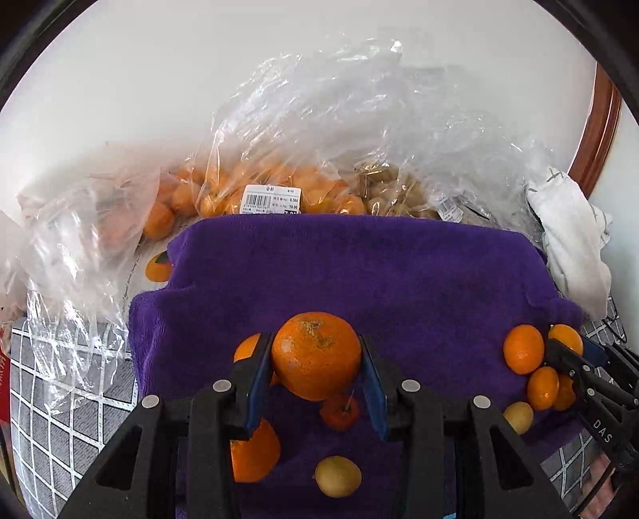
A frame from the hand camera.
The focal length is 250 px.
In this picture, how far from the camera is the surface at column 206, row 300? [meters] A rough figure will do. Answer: Roughly 0.15 m.
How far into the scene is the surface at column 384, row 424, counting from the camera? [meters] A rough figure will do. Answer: It's 0.06 m away.
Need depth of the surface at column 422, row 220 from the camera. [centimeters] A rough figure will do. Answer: 19 cm from the camera.
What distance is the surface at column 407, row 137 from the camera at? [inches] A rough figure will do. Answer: The depth is 9 in.
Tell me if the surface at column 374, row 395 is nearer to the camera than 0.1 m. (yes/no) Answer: Yes
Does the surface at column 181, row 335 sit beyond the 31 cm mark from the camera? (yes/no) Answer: No
